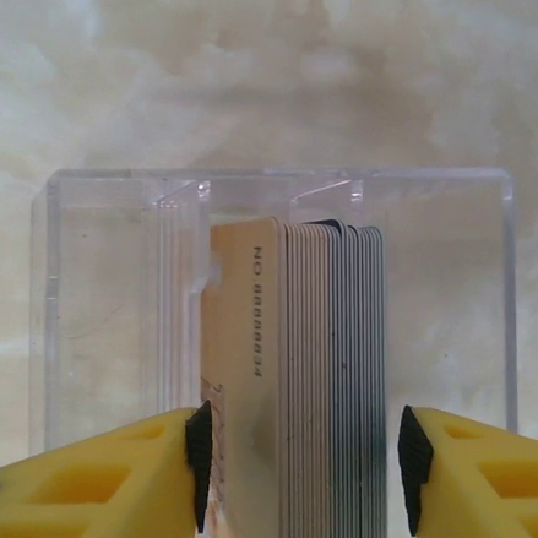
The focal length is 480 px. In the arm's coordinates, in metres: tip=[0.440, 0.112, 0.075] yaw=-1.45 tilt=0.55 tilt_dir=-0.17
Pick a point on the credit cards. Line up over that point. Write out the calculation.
Credit cards: pixel (315, 368)
Spot straight below the gripper: (306, 431)
Error right in the image ≈ 0.002 m
Error up in the image ≈ 0.013 m
Image right, in the arm's axes = (cos(yaw), sin(yaw)) = (cos(-1.45), sin(-1.45)) = (0.121, -0.993)
Image up, in the arm's axes = (-sin(yaw), cos(yaw)) = (0.993, 0.121)
Move = error right * image right + error up * image up = 0.002 * (0.121, -0.993) + 0.013 * (0.993, 0.121) = (0.013, 0.000) m
Target = tip + move = (0.440, 0.112) + (0.013, 0.000) = (0.453, 0.112) m
Distance to move = sqrt(0.013^2 + 0.000^2) = 0.013 m
Lined up already (within 0.02 m)? 0.013 < 0.02, so yes
